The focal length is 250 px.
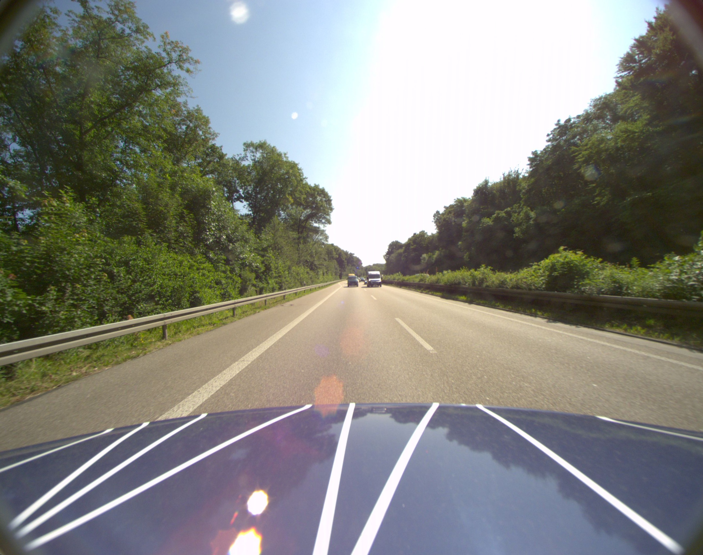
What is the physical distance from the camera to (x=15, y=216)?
2101cm

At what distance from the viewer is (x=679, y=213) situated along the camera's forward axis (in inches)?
750

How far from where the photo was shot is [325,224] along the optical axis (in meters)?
63.6

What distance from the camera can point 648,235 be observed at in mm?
21182

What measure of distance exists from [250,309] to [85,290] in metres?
7.84

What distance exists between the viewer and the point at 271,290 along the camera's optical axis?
2128 centimetres

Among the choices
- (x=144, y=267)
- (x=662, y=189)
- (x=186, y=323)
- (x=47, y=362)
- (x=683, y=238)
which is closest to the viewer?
(x=47, y=362)

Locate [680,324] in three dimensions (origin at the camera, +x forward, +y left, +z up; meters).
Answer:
(5.48, -7.28, -0.98)

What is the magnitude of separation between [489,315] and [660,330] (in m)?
4.20

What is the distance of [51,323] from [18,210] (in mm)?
24403

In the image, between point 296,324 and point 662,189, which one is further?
point 662,189

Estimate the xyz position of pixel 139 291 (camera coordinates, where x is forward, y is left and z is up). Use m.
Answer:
(8.34, 7.21, -0.37)

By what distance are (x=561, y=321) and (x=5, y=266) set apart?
14650mm

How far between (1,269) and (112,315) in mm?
2277

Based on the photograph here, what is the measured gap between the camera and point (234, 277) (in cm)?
1516

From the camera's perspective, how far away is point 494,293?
1181 centimetres

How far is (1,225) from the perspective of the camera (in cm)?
513

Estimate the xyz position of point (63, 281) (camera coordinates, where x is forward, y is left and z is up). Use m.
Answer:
(6.22, 7.29, -0.03)

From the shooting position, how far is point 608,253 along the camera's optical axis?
22933 millimetres

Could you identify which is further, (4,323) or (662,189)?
(662,189)

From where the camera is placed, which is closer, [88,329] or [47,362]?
[47,362]

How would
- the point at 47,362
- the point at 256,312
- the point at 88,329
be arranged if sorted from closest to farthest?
the point at 47,362
the point at 88,329
the point at 256,312

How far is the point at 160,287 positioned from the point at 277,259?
1695 cm
